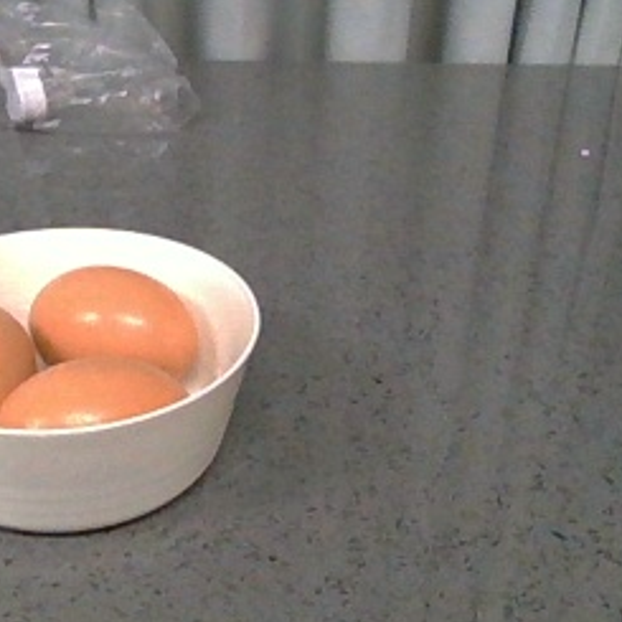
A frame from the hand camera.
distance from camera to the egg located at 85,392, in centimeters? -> Maybe 27.2cm.
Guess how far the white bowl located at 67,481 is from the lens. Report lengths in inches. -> Close to 10.4in.
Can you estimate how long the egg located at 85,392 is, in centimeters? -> around 4.9cm
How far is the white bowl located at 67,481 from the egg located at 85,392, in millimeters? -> About 24mm.
